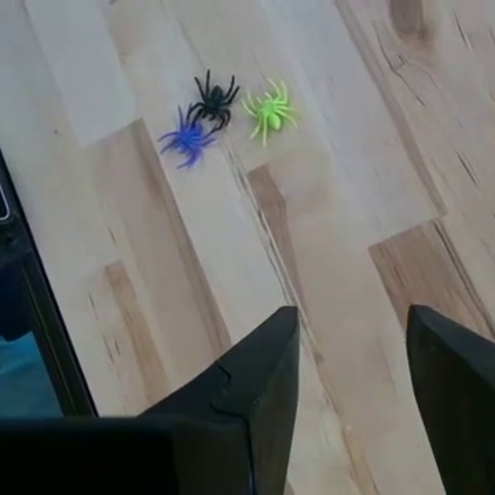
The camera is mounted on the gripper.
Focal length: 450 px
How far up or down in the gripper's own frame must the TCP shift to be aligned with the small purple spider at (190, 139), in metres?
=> It's 0.024 metres up in the gripper's frame.
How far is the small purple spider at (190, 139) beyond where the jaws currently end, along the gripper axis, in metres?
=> Still 0.161 metres.
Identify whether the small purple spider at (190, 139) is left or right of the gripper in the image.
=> That's left.
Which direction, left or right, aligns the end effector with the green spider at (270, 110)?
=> For the green spider at (270, 110), it's left.
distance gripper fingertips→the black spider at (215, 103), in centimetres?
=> Around 18.3 centimetres to the black spider at (215, 103).
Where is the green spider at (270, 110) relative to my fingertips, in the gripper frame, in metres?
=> Go 0.036 metres left, 0.040 metres up and 0.156 metres forward.
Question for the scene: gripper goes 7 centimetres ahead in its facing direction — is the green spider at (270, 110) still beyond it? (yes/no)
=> Yes
